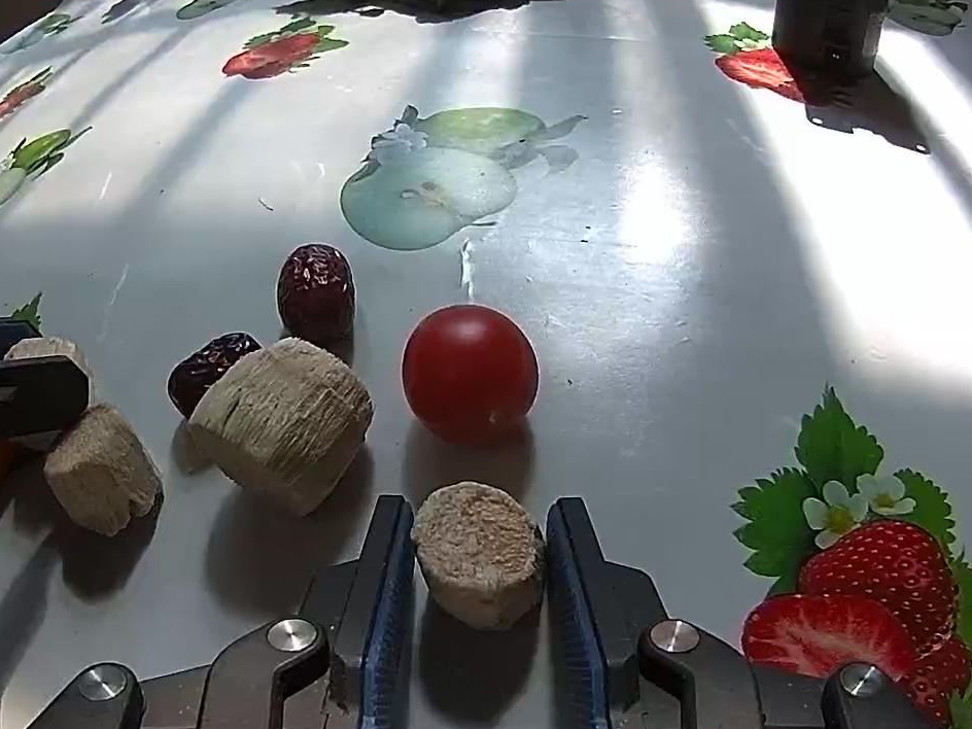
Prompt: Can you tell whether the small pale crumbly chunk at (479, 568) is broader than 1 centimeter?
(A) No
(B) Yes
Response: B

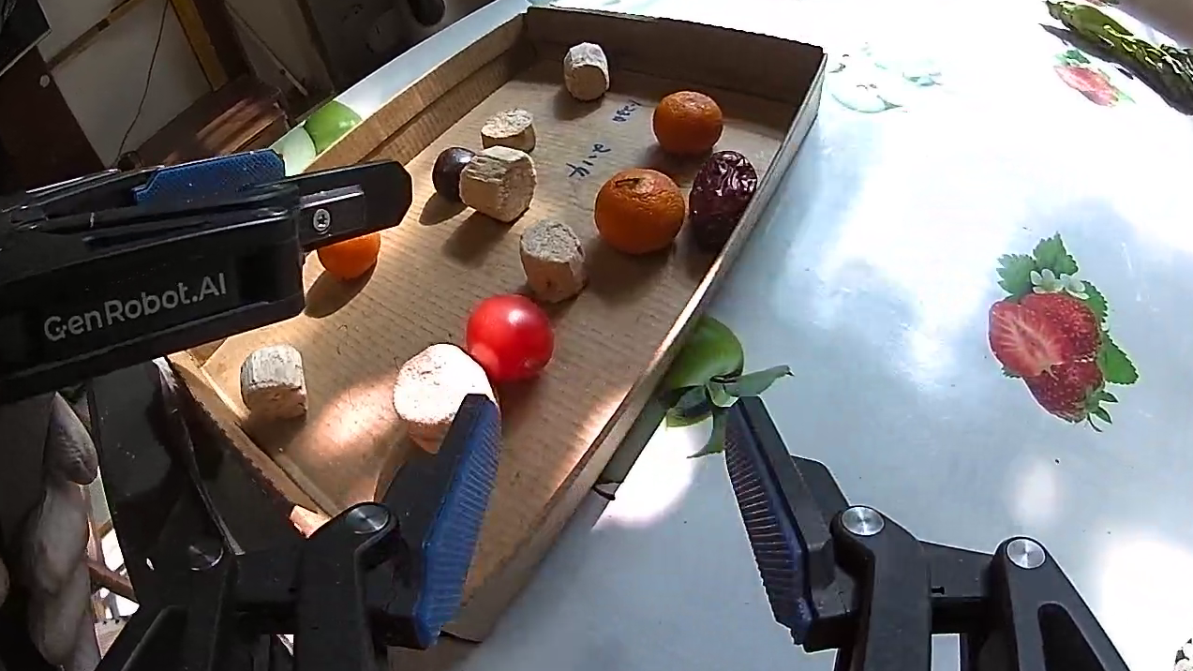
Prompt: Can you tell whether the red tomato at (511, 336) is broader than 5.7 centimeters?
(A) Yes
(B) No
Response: B

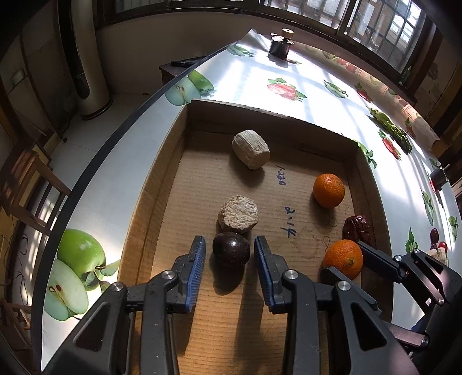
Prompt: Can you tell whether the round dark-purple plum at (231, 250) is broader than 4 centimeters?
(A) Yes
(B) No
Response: B

